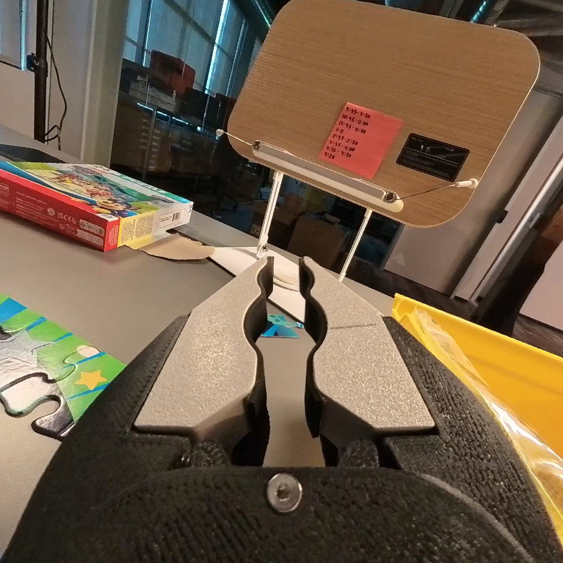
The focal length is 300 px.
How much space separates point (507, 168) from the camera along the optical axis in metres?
3.349

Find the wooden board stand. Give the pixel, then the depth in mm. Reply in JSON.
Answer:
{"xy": [385, 100], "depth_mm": 370}

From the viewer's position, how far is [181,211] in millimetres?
495

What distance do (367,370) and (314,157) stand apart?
0.370 m

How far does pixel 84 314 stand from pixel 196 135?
457.3 centimetres

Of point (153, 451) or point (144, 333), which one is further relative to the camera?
point (144, 333)

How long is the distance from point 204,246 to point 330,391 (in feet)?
1.348

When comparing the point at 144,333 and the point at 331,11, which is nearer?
the point at 144,333

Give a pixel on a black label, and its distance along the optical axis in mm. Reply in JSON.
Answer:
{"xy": [432, 157], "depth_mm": 348}

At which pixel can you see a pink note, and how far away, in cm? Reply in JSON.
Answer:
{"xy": [358, 142], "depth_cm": 37.7}

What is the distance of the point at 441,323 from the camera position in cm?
22.3

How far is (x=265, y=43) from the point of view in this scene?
431 millimetres

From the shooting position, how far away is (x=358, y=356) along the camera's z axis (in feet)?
0.264

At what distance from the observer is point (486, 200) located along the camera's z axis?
347.8 cm

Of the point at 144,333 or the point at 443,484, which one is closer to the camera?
the point at 443,484

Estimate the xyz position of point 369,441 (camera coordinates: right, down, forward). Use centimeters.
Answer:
(1.9, 3.4, 6.1)

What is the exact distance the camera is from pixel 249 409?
7.1 cm

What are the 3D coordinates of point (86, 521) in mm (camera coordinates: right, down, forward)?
(-31, 38, 47)

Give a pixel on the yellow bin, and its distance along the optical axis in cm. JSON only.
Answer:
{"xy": [527, 384], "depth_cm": 22.9}

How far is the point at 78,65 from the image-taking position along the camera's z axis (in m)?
2.807

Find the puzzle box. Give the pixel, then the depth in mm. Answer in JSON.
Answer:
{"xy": [67, 196], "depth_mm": 351}

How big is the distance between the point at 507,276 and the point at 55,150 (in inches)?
116.39

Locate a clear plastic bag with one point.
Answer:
(535, 450)
